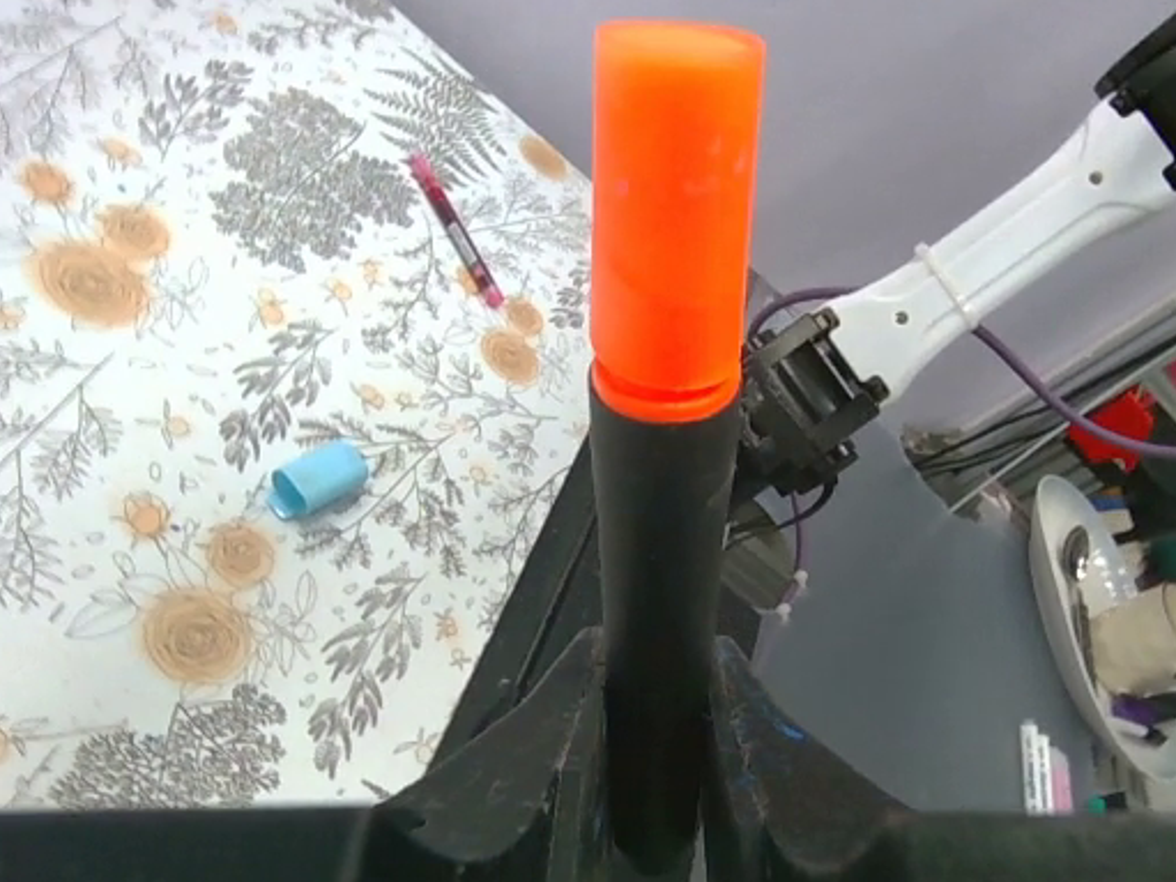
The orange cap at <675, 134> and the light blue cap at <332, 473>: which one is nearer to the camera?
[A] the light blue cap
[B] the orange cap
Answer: [B] the orange cap
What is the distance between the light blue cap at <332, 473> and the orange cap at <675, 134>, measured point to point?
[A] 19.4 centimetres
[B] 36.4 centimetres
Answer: [B] 36.4 centimetres
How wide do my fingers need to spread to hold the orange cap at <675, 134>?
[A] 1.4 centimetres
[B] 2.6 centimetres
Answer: [A] 1.4 centimetres
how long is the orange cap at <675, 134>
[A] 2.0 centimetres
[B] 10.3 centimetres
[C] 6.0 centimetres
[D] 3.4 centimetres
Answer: [D] 3.4 centimetres
